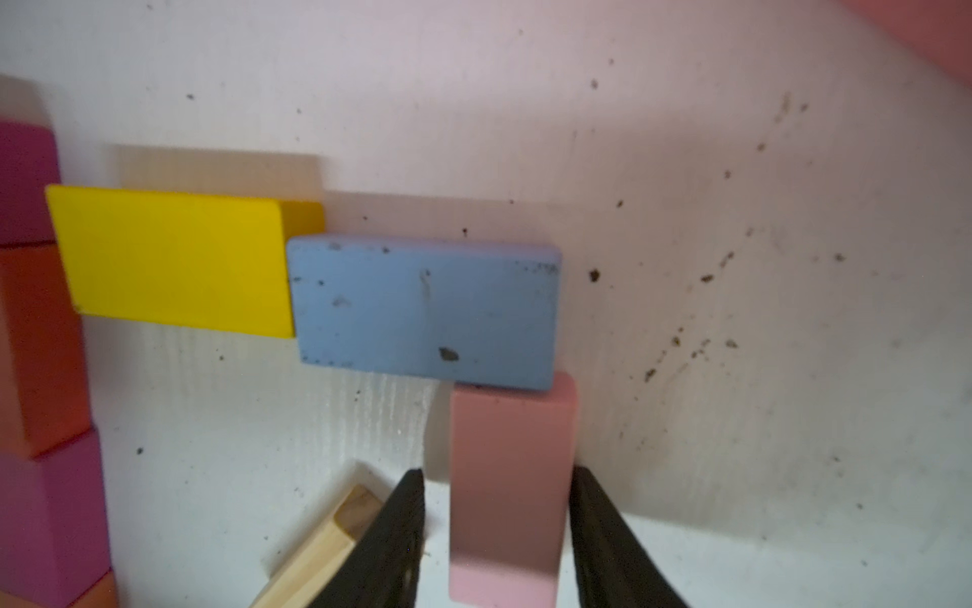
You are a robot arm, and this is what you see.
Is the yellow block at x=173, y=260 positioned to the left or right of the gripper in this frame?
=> left
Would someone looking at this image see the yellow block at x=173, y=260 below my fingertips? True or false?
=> false
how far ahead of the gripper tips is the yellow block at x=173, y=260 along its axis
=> about 1.2 cm
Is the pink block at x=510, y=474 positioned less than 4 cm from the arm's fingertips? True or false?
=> true
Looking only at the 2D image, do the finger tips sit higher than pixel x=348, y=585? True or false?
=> true
